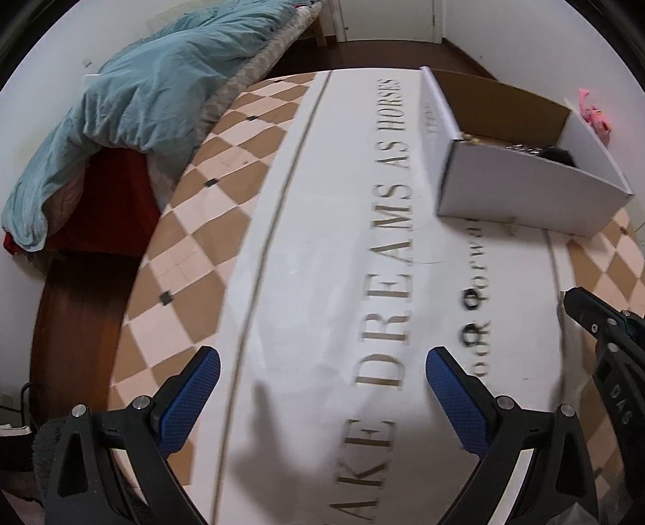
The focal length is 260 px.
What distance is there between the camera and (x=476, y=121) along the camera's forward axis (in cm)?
19.6

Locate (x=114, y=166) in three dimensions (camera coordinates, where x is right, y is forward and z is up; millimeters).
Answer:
(-357, 309, 171)

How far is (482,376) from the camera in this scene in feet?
0.397

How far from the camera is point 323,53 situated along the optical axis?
1.517 m

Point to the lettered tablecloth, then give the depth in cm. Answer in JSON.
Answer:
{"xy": [340, 241], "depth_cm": 17.8}

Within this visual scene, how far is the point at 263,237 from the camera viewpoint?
0.191 meters

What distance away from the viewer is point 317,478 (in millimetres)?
110

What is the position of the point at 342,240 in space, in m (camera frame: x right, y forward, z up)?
(0.014, 0.178, 0.015)

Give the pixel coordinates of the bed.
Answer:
[132,95]

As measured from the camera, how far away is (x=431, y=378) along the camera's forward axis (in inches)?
4.10

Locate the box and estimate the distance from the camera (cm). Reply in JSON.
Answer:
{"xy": [528, 191], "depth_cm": 12.7}

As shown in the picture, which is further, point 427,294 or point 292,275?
point 292,275

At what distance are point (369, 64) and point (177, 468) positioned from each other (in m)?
1.903

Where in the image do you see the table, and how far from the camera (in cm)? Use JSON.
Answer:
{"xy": [319, 241], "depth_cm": 18.1}

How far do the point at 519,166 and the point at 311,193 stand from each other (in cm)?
15.6

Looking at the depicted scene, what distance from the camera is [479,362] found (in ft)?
0.410

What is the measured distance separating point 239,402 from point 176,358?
0.061 meters

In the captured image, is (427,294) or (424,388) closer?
(424,388)

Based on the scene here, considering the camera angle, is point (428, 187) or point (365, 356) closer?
point (365, 356)

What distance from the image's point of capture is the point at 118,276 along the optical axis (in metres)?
0.812

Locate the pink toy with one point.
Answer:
(593, 113)

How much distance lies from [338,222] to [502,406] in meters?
0.156
